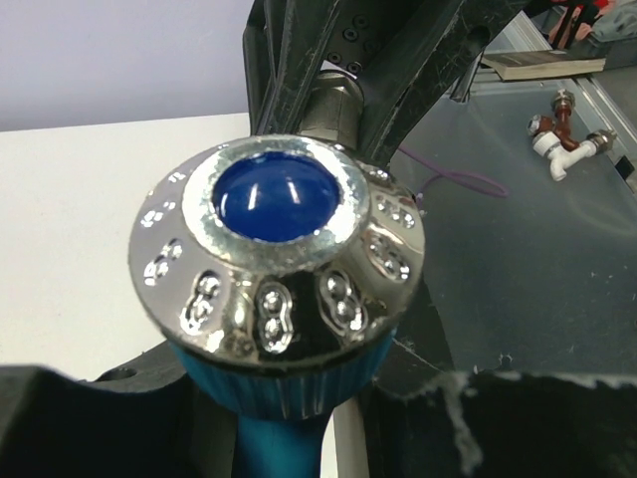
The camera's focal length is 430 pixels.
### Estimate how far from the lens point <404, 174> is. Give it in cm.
72.6

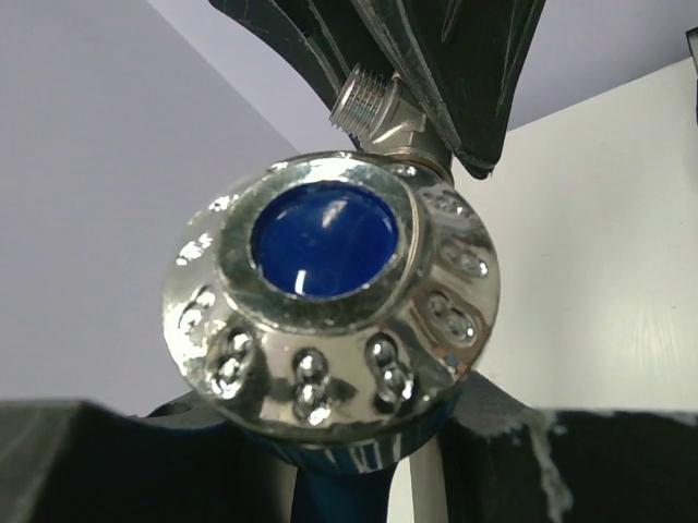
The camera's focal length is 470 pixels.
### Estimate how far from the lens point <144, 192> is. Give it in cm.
77.4

